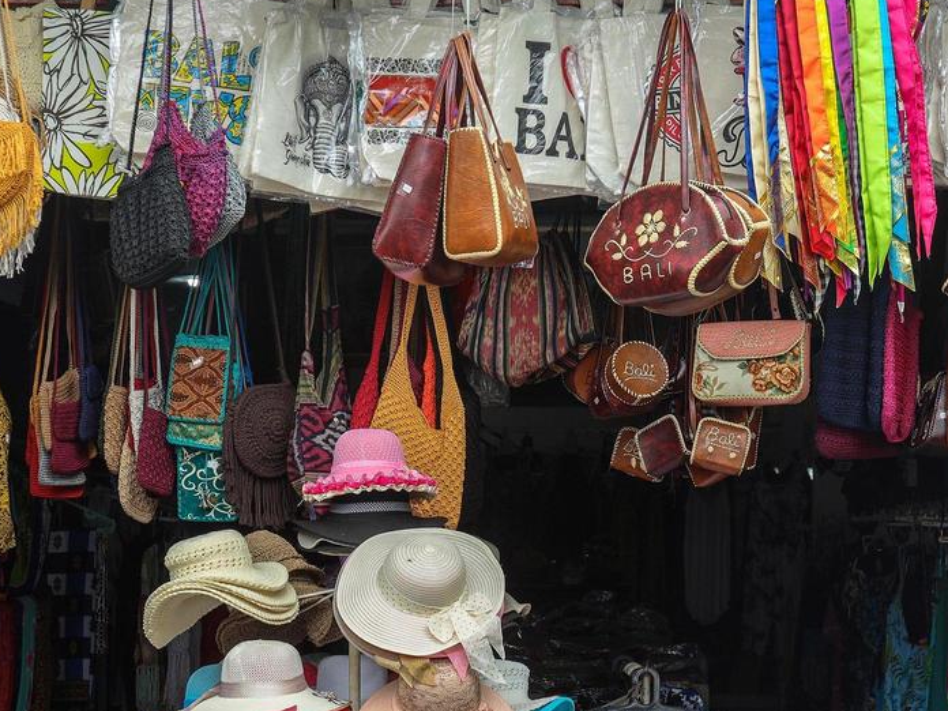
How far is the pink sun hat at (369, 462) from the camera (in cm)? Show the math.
Edge pixels: (301, 491), (434, 481)
True size ~ 39.7 cm
Size in pixels = sqrt((434 - 301)**2 + (491 - 481)**2) = 133 px
Focal length ~ 1700 px
Depth = focal length * true size / size in pixels = 1700 * 39.7 / 133 = 507.4 cm
